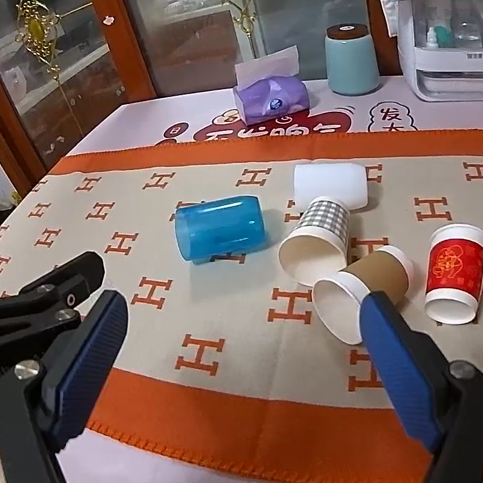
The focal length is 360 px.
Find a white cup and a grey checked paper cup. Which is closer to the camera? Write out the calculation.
White cup: at (330, 185), depth ~ 43.2 cm
Grey checked paper cup: at (317, 241), depth ~ 36.2 cm
Depths: 36.2 < 43.2
Closer to the camera: grey checked paper cup
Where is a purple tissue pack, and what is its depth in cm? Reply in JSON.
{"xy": [272, 97], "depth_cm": 68.6}
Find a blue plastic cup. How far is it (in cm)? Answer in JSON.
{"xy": [220, 228], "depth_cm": 42.3}
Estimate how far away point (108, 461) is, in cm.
26.2
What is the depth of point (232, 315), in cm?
37.7
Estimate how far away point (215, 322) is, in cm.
37.6
